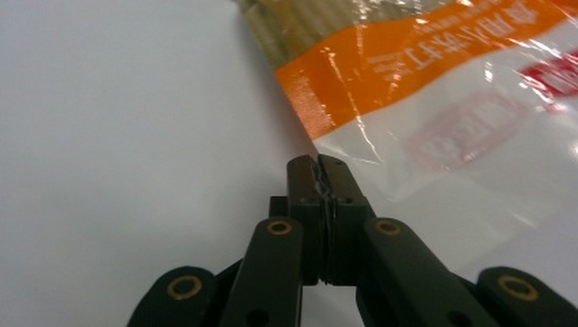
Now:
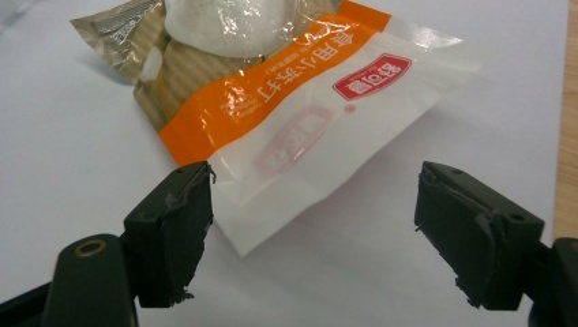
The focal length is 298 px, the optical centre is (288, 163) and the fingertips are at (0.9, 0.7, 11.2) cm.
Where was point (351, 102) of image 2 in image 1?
[552, 101]
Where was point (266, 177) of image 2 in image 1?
[425, 170]
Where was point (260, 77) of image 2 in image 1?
[409, 35]
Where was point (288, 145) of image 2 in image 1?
[458, 135]
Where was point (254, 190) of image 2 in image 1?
[410, 183]
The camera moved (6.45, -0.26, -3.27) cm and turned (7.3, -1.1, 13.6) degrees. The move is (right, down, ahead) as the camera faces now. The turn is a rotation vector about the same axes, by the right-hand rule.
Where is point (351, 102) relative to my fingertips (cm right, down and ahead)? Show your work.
In image 1: (552, 101)
Lens distortion: small
With the camera's turn undone = (552, 101) rotated by (-7.3, 1.1, -13.6) degrees = (537, 79)
Disparity in x = 537 - 351 = 186 px
Pixels from centre = 537 - 288 = 249 px
Depth = (focal length * move right - pixels from centre * move ahead) / disparity = (298 * 6.45 - 249 * (-3.27)) / 186 = (1922.1 - (-814.23)) / 186 = 2736.33 / 186 = 14.7 cm
Right of the camera = (x - centre x) * depth / focal length = (351 - 288) * 14.7 / 298 = 3.1 cm
Down from the camera = (y - centre y) * depth / focal length = (102 - 163) * 14.7 / 298 = -3.0 cm
From the fingertips = (right, down, depth) - fingertips = (3.1, -3.0, 14.7) - (0.9, 0.7, 11.2) = (2.2, -3.7, 3.5) cm
Between the fingers? no
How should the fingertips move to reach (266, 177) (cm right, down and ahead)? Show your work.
In image 1: (425, 170)
Lens distortion: small
With the camera's turn undone = (425, 170) rotated by (-7.3, 1.1, -13.6) degrees = (435, 174)
Disparity in x = 435 - 266 = 169 px
Pixels from centre = 435 - 288 = 147 px
Depth = (focal length * move right - pixels from centre * move ahead) / disparity = (298 * 6.45 - 147 * (-3.27)) / 169 = (1922.1 - (-480.69)) / 169 = 2402.79 / 169 = 14.2 cm
Right of the camera = (x - centre x) * depth / focal length = (266 - 288) * 14.2 / 298 = -1.0 cm
Down from the camera = (y - centre y) * depth / focal length = (177 - 163) * 14.2 / 298 = 0.7 cm
From the fingertips = (right, down, depth) - fingertips = (-1.0, 0.7, 14.2) - (0.9, 0.7, 11.2) = (-1.9, 0.0, 3.0) cm
Between the fingers? no
